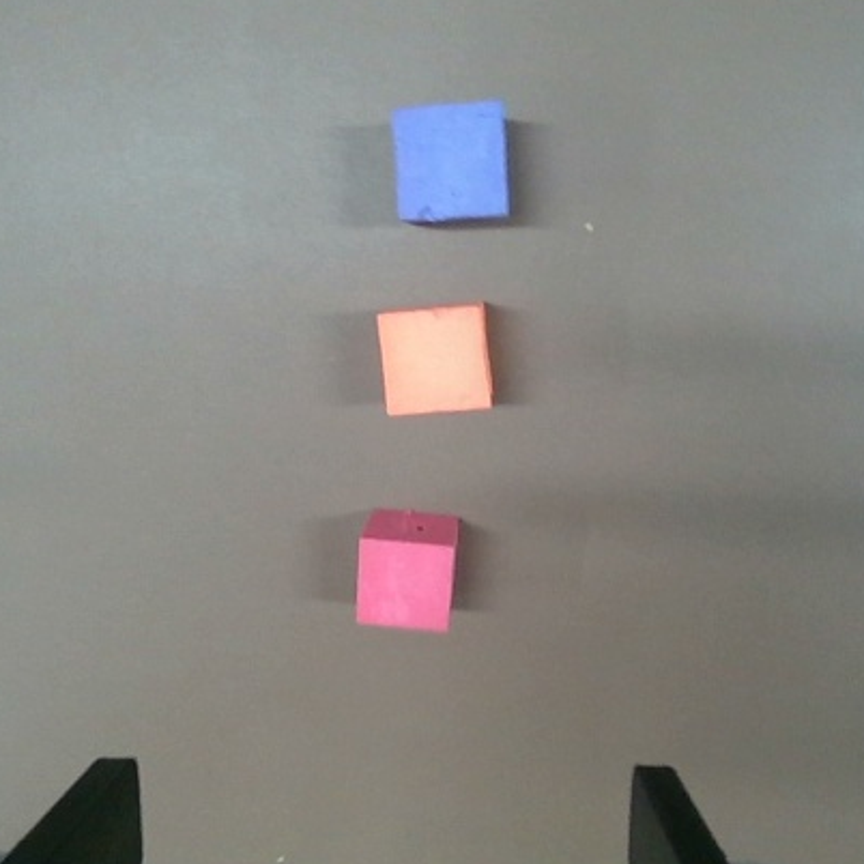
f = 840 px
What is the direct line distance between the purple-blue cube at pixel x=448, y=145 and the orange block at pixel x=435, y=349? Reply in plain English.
111 mm
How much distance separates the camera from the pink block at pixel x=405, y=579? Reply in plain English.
528 mm from the camera.
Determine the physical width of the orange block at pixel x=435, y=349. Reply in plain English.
60 mm, roughly.
